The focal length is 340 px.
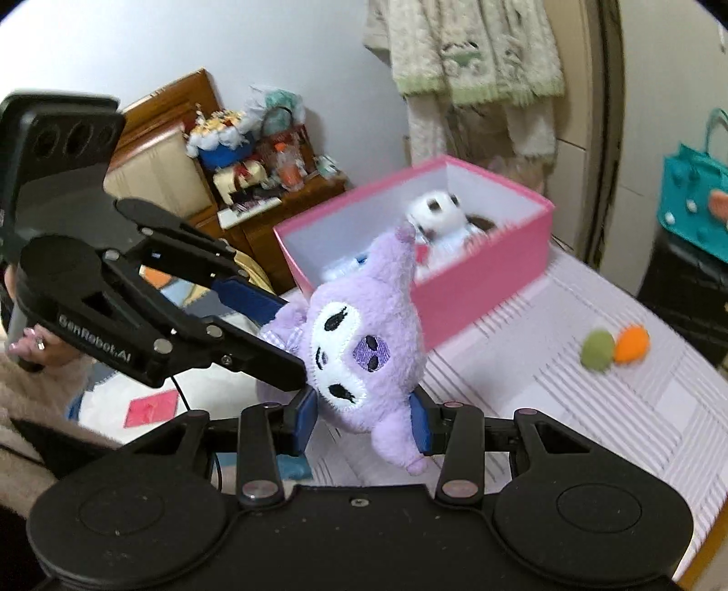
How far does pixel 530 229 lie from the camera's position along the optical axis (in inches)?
12.70

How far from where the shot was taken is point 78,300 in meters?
0.089

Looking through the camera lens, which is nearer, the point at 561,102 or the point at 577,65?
the point at 577,65

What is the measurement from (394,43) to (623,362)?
853mm

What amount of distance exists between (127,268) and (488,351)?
1.083 feet

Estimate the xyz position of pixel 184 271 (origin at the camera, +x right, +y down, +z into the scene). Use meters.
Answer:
(-0.097, -0.025, 0.170)

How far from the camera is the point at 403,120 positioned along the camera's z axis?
1.365 metres

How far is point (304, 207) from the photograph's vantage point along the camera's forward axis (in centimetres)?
107.7

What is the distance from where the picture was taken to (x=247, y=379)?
680 mm

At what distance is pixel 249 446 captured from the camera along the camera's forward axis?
80 millimetres

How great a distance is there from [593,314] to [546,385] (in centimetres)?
12.3

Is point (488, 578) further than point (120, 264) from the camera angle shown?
No

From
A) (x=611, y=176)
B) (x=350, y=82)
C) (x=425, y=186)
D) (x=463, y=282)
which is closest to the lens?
(x=463, y=282)

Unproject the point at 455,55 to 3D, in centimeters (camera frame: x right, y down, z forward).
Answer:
(25.2, -68.0, 66.7)

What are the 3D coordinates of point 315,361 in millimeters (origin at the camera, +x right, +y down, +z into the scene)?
(-19, 21, 150)

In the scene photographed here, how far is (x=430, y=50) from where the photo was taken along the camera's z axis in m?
0.645

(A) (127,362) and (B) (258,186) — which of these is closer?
(A) (127,362)

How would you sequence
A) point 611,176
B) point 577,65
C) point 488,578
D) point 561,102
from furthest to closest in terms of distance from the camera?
point 611,176 > point 561,102 > point 577,65 > point 488,578

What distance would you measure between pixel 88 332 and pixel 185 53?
1.343 meters

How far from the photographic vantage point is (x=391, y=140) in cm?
140.6

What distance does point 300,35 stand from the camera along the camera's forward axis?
3.176 feet

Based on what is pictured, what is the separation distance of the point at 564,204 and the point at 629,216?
13.68 inches

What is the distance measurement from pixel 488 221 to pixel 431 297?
21.0 centimetres
